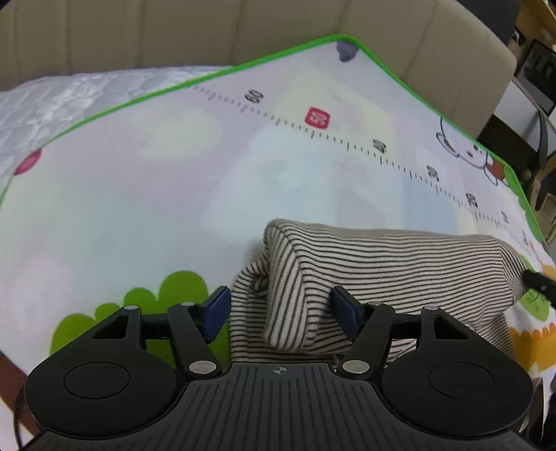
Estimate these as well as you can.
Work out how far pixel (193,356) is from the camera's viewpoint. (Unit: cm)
Approximately 6.5 centimeters

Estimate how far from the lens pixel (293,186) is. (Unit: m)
Approximately 0.260 meters

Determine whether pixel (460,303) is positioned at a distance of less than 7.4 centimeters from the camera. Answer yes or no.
No

